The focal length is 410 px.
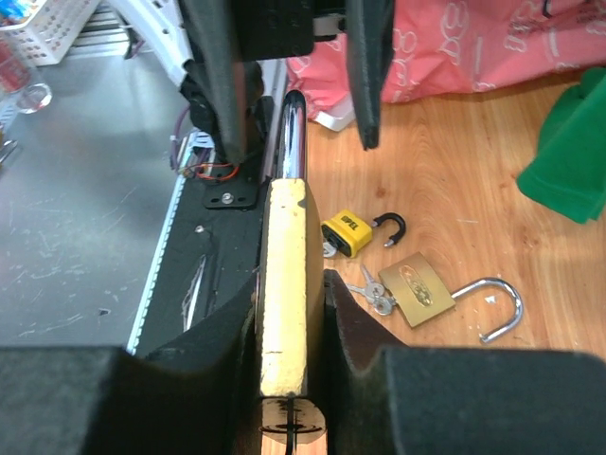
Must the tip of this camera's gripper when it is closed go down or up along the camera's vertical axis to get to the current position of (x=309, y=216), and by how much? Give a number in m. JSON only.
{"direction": "up", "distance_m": 0.021}

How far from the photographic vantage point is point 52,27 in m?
0.74

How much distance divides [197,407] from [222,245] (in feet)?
1.43

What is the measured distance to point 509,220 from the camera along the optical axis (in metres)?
0.44

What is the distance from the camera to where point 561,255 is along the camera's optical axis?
0.41m

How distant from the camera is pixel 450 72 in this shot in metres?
0.49

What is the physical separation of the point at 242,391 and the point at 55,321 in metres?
0.47

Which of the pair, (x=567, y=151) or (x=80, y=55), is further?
(x=80, y=55)

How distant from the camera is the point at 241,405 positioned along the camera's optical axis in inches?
3.62

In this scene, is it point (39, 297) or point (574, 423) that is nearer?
point (574, 423)

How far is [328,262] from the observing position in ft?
1.48

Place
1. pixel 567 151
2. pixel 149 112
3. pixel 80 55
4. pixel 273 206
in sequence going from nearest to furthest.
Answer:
pixel 273 206
pixel 567 151
pixel 149 112
pixel 80 55

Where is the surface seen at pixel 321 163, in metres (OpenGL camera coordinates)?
(0.025, 0.083, -0.532)

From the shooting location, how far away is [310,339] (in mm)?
81

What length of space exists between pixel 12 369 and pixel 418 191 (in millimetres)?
479

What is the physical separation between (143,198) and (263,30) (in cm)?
40.9

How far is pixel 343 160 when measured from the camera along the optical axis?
0.53 meters

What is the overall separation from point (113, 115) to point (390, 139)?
0.44 m

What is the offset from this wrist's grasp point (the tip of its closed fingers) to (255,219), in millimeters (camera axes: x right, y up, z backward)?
(-57, 28, -351)

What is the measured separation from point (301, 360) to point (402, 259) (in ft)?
1.21

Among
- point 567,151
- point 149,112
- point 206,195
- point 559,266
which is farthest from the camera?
point 149,112

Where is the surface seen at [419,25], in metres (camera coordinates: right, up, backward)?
(0.133, 0.229, -0.454)

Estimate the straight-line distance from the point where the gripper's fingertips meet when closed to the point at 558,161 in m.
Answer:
0.23

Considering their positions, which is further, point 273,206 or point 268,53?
point 268,53

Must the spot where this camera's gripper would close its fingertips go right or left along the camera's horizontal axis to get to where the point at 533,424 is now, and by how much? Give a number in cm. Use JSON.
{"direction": "right", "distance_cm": 1.8}

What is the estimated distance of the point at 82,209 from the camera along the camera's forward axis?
0.56 meters

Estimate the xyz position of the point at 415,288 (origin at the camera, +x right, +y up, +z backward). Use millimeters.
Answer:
(113, -61, -406)
